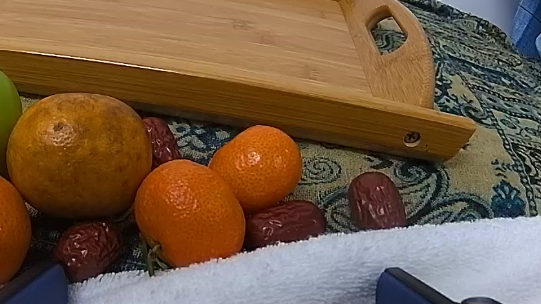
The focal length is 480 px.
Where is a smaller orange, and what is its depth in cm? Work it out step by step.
Location: (261, 162)
Edge pixels: (237, 135), (285, 196)
Size in pixels = sqrt((285 - 237)^2 + (196 - 135)^2) = 78 px
Actual size ≈ 3.0 cm
Distance from the camera = focal length * actual size / size in pixels = 480 * 3.0 / 78 = 18.5 cm
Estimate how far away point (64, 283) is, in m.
0.14
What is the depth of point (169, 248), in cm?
15.4
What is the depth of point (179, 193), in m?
0.15
